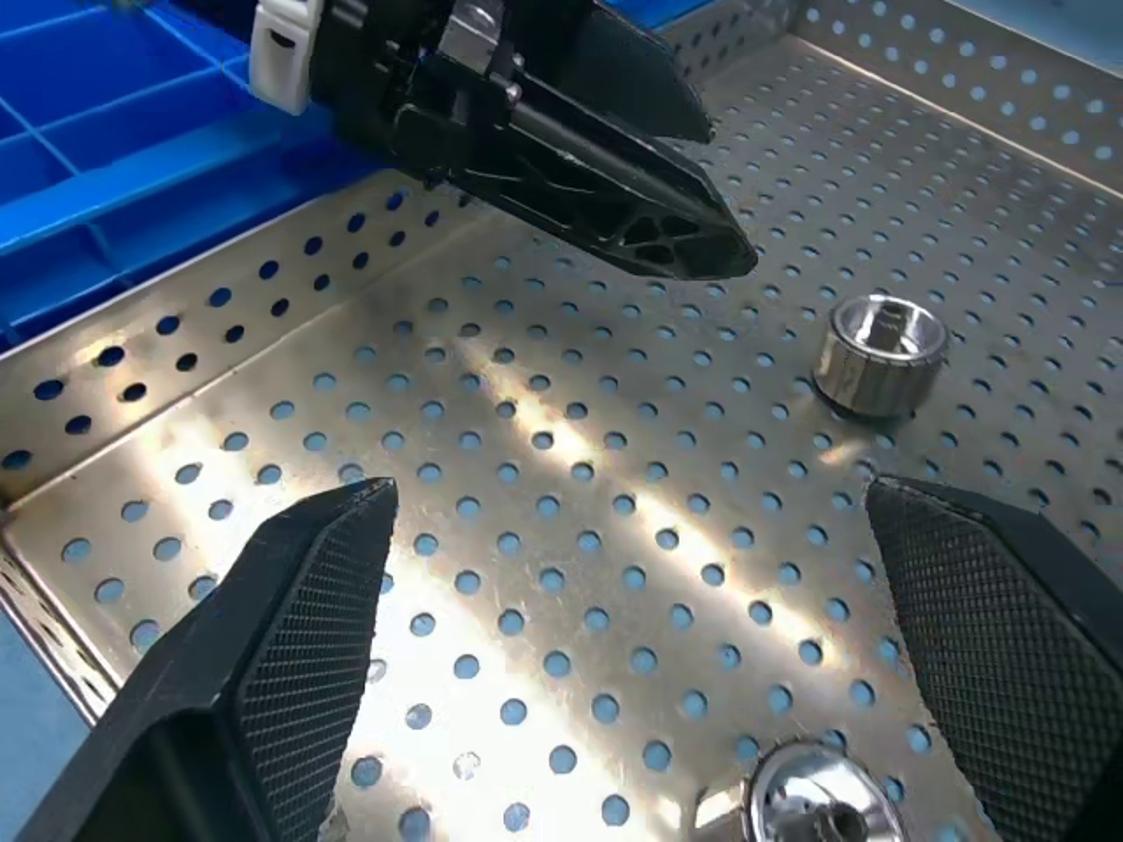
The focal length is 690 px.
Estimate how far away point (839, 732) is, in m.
0.17
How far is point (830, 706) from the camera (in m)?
0.17
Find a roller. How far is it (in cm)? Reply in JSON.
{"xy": [878, 355], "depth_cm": 20.9}
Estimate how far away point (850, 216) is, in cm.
29.5
